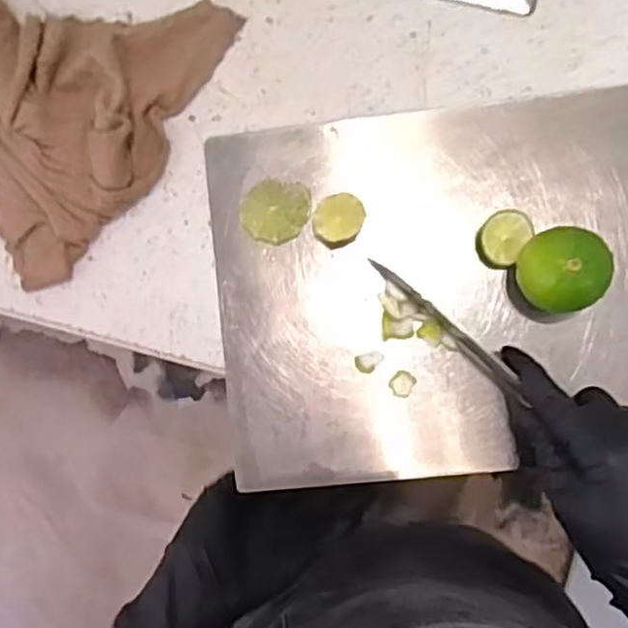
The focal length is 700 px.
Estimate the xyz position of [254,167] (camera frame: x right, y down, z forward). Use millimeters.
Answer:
(-41, -91, 457)

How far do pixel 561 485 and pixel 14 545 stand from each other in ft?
3.60

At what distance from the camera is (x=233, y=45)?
0.47 metres

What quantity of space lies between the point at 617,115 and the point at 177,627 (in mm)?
409

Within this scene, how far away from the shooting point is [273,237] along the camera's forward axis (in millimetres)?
448

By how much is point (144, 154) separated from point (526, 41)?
0.820 feet

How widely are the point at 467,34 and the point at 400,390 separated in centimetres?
22.8

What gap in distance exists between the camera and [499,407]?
44.5 cm

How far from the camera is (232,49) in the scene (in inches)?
18.37

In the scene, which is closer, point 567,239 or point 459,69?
point 567,239

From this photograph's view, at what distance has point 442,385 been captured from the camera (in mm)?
446

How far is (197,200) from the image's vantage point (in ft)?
1.50

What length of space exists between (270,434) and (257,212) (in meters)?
0.14

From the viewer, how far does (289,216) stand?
45.0 cm

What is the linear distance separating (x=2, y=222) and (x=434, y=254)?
0.910ft

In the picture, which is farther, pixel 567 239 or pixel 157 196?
pixel 157 196

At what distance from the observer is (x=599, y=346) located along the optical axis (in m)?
0.45

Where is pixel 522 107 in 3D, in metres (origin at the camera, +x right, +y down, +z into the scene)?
(0.126, -0.125, 0.460)

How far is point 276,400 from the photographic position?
44.5 centimetres

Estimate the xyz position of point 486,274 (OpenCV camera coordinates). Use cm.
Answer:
(10.4, -2.2, 45.1)
